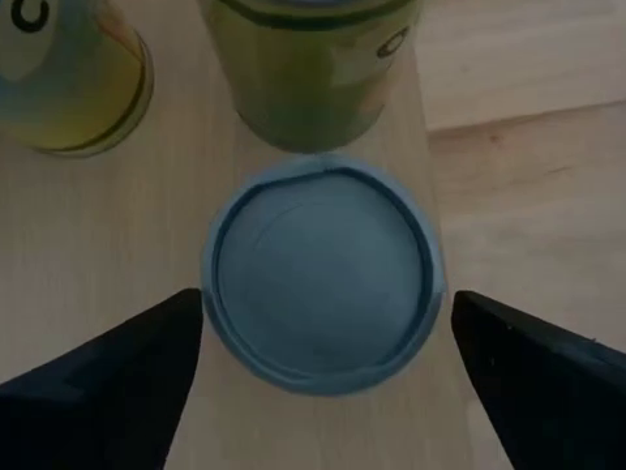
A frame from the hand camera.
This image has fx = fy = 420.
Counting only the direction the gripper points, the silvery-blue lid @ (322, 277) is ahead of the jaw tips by 0.8 centimeters.
